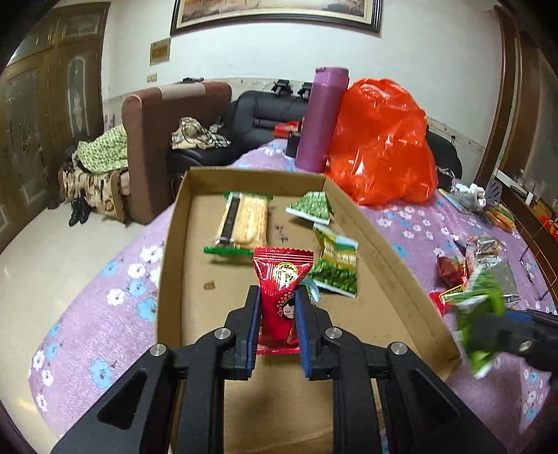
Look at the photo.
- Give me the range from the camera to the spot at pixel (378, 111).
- Close to 31.9 cm.
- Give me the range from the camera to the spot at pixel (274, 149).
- Close to 47.6 cm.
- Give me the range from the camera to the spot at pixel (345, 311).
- Close to 17.2 cm.
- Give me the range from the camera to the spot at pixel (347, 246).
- Close to 20.5 cm.
